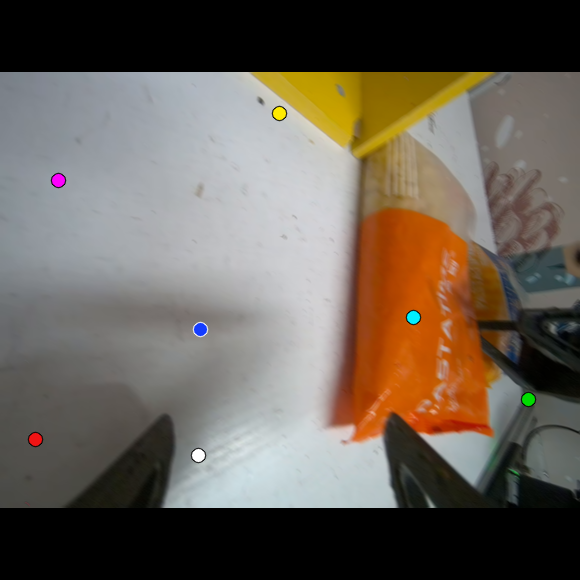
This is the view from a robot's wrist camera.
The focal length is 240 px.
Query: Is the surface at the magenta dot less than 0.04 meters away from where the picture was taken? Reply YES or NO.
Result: NO
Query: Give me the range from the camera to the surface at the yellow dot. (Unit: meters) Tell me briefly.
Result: Around 0.174 meters.
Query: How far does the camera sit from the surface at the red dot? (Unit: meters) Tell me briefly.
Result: 0.079 meters from the camera.
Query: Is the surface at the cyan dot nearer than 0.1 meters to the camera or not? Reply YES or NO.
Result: NO
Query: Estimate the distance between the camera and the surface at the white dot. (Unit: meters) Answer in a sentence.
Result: It's roughly 0.112 meters from the lens.
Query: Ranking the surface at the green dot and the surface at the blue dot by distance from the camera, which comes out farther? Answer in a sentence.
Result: The farther one is the surface at the green dot.
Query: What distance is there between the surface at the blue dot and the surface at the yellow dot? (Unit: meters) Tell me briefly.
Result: Somewhere around 0.152 meters.
